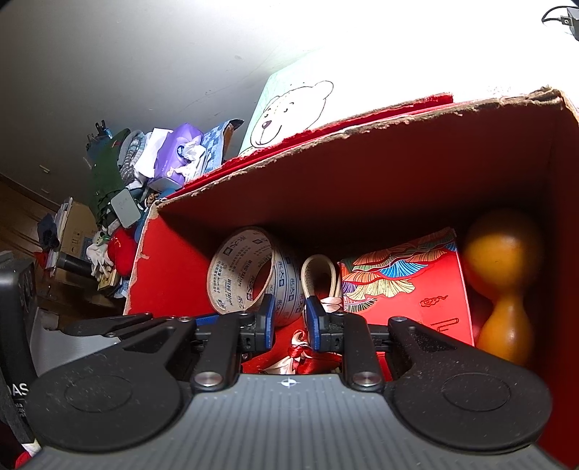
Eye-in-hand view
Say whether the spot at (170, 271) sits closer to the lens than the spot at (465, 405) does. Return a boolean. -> False
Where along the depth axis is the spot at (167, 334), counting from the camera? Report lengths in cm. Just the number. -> 8.0
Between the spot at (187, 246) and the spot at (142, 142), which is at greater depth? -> spot at (142, 142)
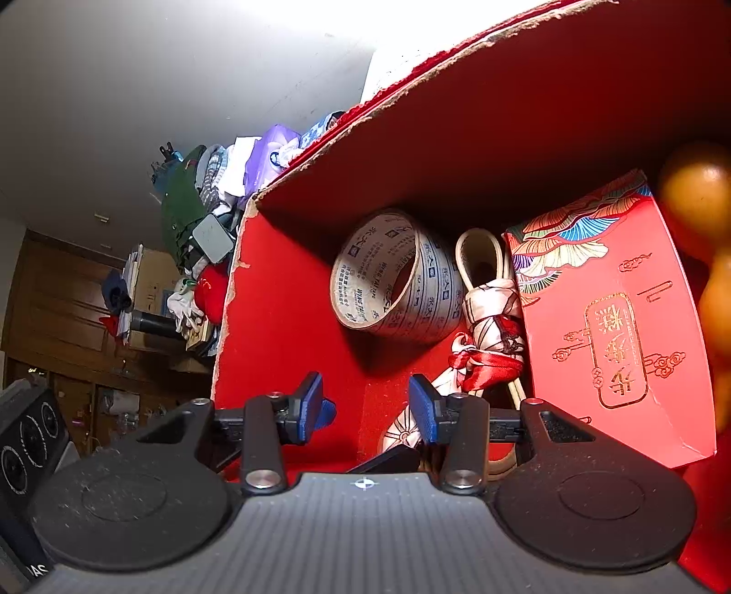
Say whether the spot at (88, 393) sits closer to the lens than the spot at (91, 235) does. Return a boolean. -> False
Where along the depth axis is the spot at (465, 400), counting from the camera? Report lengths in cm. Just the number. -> 9.2
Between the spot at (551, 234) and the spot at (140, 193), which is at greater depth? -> spot at (140, 193)
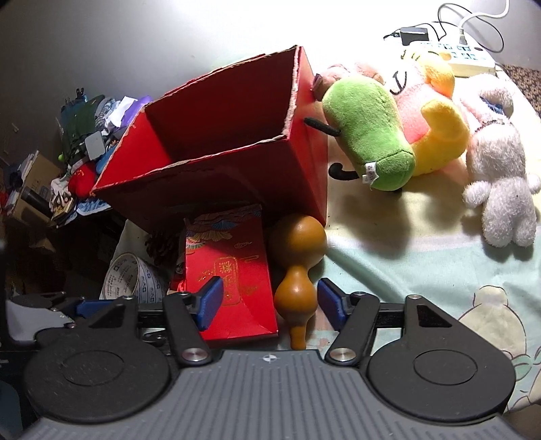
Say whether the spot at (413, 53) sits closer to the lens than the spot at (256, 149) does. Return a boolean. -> False
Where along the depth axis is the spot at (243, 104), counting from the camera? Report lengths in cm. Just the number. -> 31.9
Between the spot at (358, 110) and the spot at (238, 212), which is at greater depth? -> spot at (238, 212)
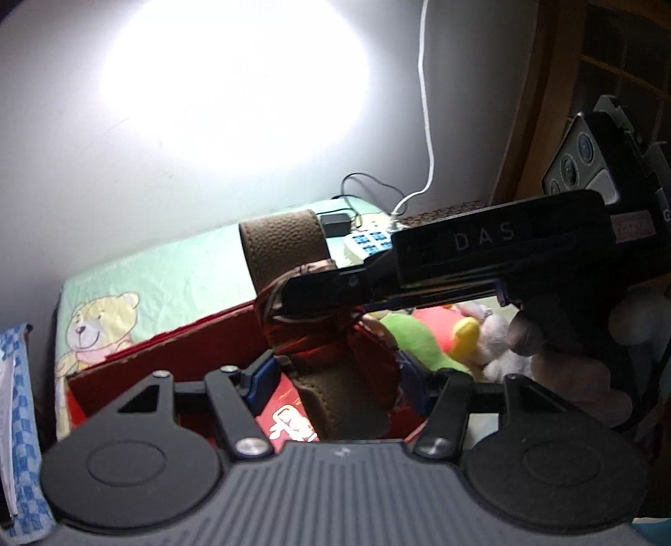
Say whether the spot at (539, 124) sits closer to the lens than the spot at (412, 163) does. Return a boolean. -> False
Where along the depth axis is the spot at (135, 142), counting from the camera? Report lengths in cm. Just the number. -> 43.4
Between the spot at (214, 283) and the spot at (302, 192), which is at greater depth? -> spot at (302, 192)
